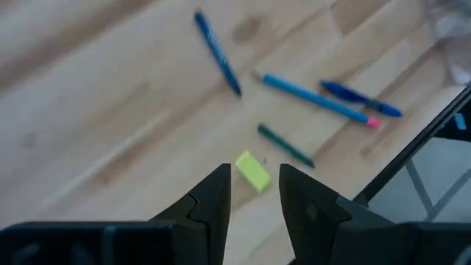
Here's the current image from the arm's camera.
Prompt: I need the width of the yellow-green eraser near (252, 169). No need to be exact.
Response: 2 centimetres

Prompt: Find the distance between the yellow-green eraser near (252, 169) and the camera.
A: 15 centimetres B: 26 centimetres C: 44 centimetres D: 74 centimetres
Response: B

